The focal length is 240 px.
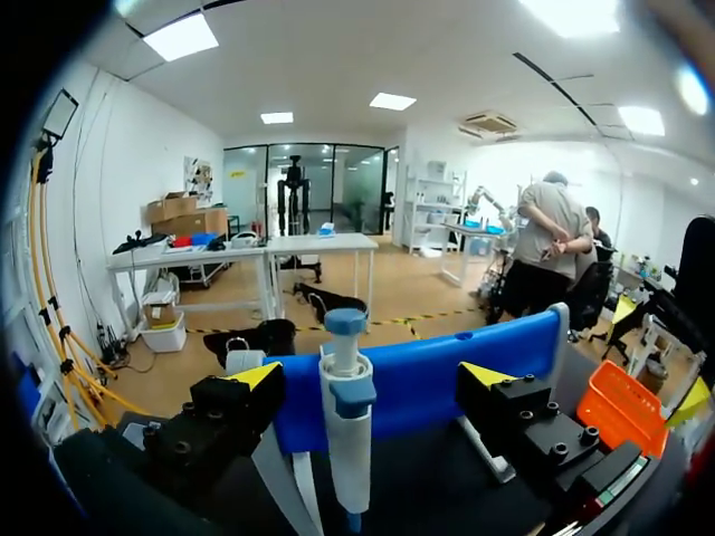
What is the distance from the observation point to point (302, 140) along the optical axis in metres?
4.722

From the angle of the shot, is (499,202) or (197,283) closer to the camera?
(499,202)

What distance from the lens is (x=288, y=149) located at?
4.768 metres

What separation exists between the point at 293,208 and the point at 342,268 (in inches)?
47.79

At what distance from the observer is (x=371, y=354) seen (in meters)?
0.140

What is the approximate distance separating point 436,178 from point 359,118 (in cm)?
191.0

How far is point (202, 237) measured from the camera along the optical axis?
1451mm

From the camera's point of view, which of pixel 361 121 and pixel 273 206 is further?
pixel 273 206

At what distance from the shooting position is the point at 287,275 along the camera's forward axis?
312.4 centimetres

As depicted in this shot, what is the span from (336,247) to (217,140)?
4739 mm

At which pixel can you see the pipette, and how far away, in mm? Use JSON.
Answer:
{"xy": [349, 448], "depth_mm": 100}

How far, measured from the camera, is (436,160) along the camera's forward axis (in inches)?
168.07

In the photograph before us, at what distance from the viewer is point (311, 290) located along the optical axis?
1.187m

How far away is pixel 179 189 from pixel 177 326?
2.604 meters

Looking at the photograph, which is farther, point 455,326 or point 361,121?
point 361,121

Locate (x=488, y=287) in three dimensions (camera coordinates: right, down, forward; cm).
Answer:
(147.1, 9.6, 266.2)

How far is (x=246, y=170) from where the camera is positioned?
4637 millimetres

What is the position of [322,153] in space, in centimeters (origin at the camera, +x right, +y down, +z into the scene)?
(-111.4, -301.0, 500.8)
